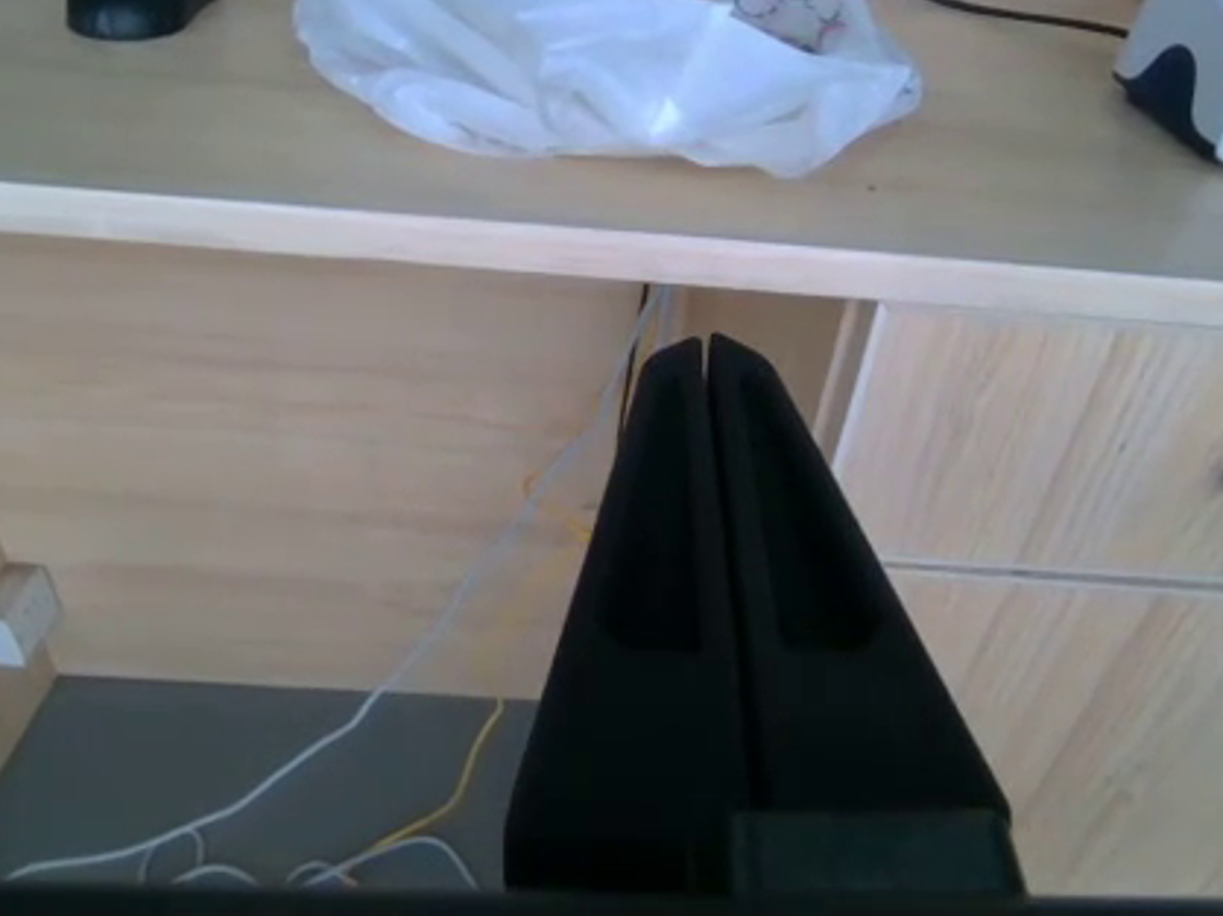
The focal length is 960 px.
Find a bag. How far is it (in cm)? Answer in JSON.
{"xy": [700, 51], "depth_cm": 28.3}
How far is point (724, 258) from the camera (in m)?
0.323
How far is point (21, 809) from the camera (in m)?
1.112
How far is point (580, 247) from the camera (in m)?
0.321
